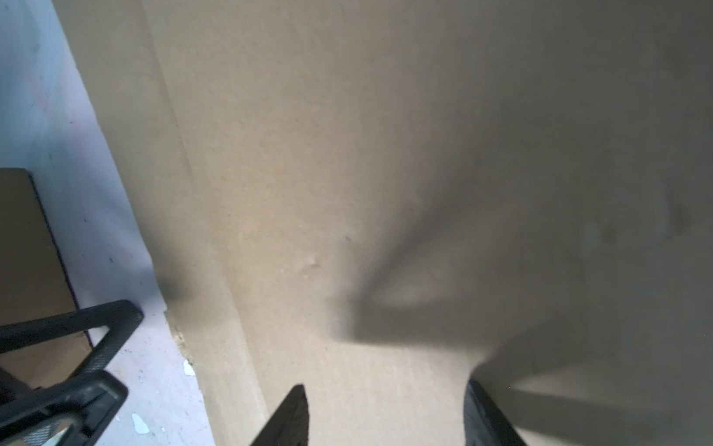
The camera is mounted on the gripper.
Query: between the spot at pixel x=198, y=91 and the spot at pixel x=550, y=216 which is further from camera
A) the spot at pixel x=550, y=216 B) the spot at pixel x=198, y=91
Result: B)
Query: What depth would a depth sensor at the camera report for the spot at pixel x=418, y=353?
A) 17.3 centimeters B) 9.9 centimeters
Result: B)
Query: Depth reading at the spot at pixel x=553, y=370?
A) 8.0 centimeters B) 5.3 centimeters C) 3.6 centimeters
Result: A)
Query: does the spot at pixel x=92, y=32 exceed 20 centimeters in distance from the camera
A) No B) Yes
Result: A)
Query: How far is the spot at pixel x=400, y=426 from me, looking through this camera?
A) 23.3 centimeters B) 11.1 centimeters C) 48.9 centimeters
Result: B)
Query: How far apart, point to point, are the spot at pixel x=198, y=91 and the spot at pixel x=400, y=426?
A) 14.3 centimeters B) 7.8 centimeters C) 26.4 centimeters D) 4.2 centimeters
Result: A)
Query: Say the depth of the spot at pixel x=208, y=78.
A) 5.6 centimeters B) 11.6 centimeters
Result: B)
